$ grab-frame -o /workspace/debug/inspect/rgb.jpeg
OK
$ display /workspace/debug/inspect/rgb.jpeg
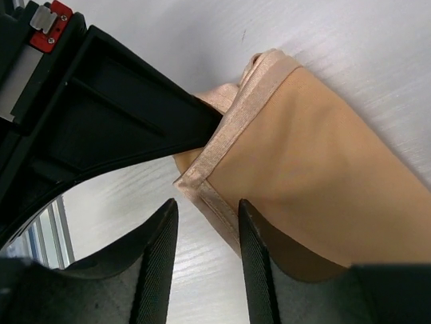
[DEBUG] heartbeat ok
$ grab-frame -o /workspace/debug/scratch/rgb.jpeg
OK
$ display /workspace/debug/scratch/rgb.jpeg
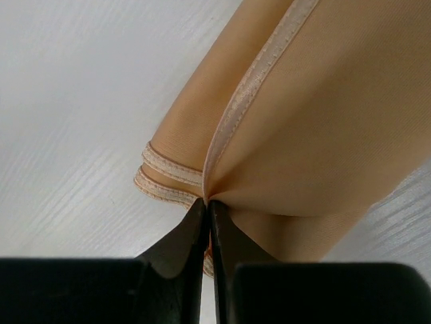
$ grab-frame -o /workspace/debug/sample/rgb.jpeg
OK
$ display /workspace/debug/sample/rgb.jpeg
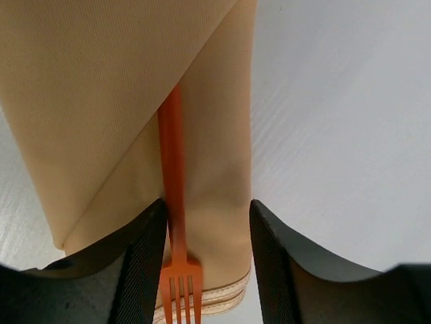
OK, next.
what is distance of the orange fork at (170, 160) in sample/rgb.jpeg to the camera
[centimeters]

13.6cm, roughly.

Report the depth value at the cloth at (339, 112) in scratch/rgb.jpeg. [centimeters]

Approximately 11.5cm.

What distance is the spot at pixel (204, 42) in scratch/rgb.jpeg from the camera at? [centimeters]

About 13.5cm from the camera.

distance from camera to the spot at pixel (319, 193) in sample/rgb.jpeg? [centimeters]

Depth: 18.7cm.

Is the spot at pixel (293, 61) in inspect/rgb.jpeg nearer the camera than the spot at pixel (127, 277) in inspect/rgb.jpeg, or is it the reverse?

The spot at pixel (127, 277) in inspect/rgb.jpeg is closer.

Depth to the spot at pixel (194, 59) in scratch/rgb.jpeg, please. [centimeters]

The depth is 13.9cm.

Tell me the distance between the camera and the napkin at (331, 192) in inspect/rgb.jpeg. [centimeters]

Roughly 13.1cm from the viewpoint.

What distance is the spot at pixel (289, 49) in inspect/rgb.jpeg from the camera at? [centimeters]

Depth: 15.5cm.

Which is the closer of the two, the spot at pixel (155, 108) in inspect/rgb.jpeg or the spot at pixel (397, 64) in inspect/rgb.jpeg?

the spot at pixel (397, 64) in inspect/rgb.jpeg

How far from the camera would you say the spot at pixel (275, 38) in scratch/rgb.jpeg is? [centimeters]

11.6cm from the camera.

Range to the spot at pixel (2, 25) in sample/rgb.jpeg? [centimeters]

Its depth is about 9.8cm.

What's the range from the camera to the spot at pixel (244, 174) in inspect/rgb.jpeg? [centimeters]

Maybe 14.4cm.

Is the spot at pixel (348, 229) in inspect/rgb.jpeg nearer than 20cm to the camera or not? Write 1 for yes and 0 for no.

1

